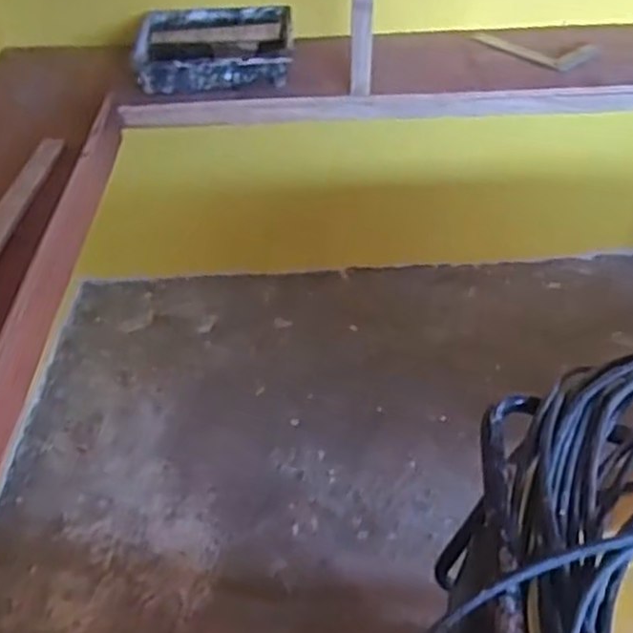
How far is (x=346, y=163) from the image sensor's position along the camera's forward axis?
2481 mm

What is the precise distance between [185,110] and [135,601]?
1020mm

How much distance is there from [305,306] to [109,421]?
657 mm

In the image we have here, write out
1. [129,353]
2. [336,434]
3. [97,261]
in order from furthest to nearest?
[97,261]
[129,353]
[336,434]

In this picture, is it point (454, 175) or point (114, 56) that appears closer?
point (114, 56)

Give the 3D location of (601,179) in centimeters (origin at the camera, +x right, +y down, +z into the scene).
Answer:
(87.2, -41.7, 218.4)

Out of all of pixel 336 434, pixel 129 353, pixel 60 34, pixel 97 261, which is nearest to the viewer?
pixel 60 34

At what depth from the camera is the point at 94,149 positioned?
131.5 cm

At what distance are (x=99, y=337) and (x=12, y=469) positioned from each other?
0.438 m

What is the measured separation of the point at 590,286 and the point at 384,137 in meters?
0.825

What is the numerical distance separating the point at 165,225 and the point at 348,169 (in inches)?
26.17

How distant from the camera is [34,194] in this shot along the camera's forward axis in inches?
46.37

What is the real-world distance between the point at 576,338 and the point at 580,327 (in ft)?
0.168

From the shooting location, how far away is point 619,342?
1.973 meters

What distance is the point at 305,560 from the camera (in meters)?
1.528

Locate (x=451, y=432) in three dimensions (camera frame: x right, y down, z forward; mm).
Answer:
(331, 287, 1763)

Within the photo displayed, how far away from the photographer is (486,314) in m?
2.098

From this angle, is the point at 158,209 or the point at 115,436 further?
the point at 158,209

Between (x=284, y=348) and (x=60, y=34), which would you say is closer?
(x=60, y=34)

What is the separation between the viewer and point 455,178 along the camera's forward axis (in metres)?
2.465

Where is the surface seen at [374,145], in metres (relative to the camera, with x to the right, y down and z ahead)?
(0.198, -0.582, 2.431)

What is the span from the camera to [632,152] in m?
2.073

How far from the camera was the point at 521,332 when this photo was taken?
2.035 m
